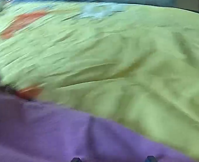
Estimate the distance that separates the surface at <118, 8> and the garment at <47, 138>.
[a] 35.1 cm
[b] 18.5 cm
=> a
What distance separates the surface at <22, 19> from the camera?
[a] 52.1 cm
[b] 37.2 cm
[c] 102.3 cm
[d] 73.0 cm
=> a
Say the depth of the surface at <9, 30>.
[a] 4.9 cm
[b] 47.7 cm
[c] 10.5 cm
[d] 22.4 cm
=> b
